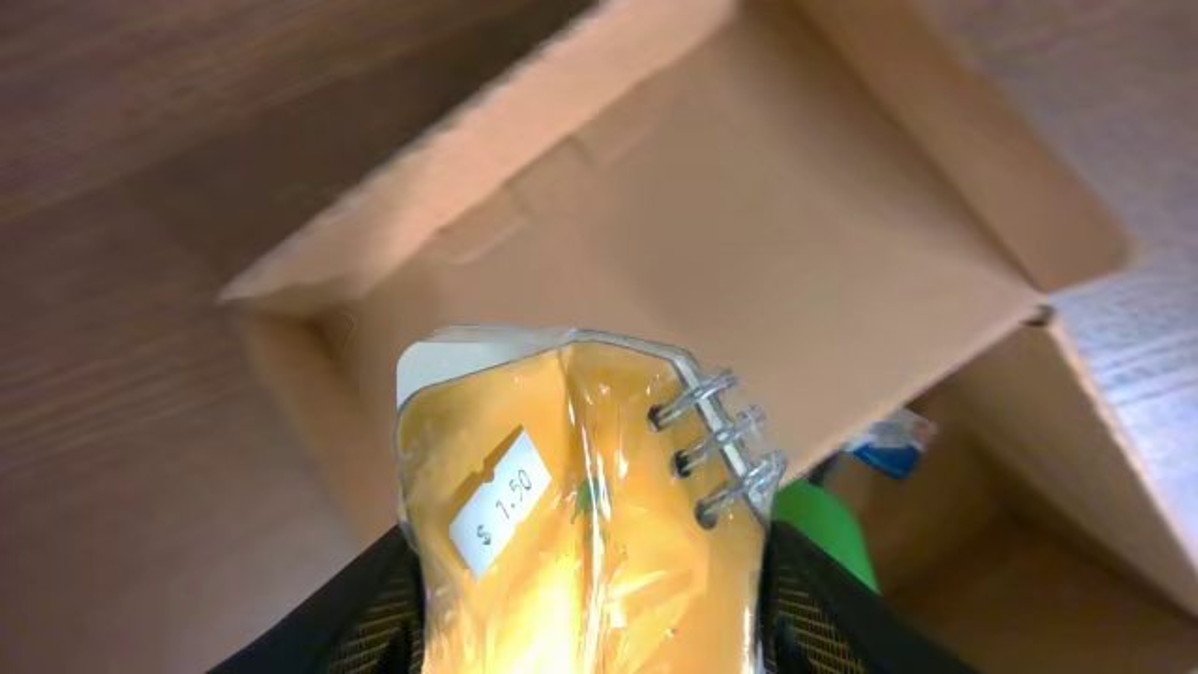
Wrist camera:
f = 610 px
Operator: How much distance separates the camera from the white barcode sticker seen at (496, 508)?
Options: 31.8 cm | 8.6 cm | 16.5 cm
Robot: 8.6 cm
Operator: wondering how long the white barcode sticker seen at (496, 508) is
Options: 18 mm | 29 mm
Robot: 18 mm
